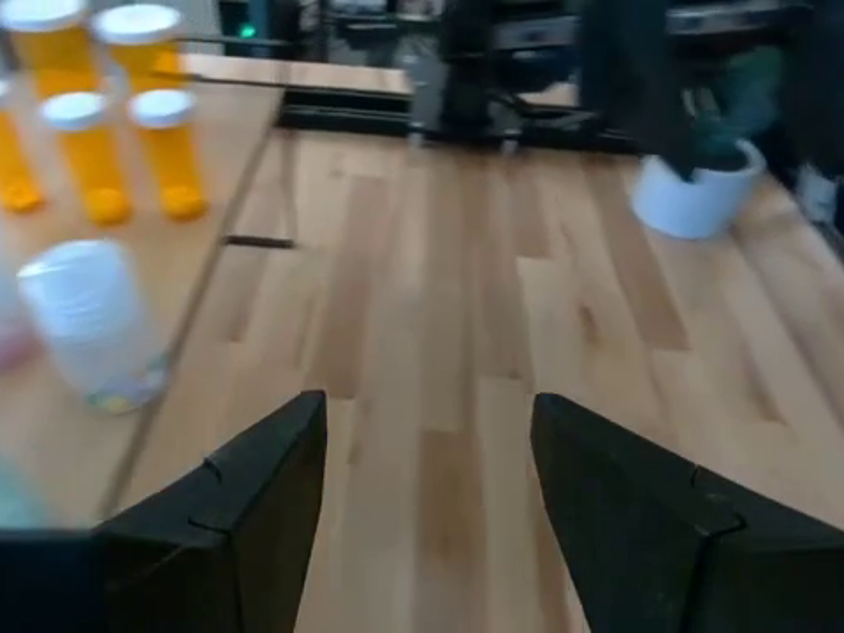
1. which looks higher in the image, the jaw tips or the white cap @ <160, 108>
the white cap @ <160, 108>
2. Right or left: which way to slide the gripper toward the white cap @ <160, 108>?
left
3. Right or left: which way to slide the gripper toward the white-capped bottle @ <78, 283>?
left
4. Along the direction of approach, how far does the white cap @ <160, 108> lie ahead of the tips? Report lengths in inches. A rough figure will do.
7
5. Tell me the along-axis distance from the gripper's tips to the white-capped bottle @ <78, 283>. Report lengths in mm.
82
